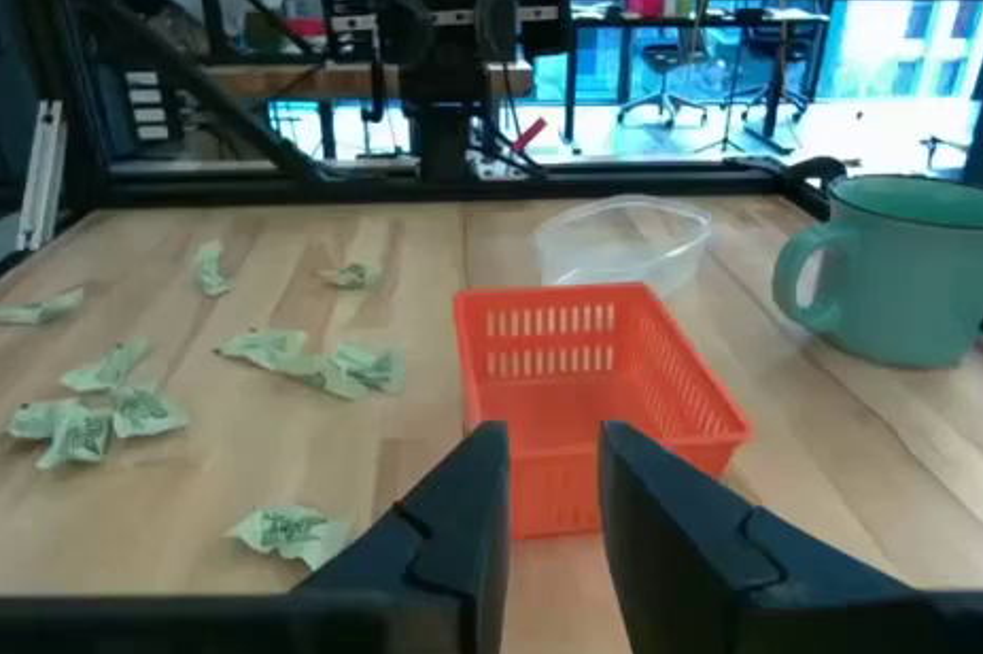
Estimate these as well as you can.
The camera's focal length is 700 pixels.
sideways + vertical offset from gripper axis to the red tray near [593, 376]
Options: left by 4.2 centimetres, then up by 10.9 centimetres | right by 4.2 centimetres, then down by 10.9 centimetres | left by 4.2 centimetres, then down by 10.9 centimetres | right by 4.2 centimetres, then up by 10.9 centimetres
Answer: right by 4.2 centimetres, then down by 10.9 centimetres
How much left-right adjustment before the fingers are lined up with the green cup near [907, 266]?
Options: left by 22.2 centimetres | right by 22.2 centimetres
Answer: right by 22.2 centimetres
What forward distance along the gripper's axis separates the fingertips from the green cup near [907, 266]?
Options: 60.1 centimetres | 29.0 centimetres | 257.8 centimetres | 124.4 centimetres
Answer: 29.0 centimetres
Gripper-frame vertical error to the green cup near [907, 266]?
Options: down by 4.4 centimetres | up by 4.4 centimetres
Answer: down by 4.4 centimetres
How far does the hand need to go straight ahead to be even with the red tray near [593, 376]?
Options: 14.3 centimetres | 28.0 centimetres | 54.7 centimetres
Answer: 28.0 centimetres
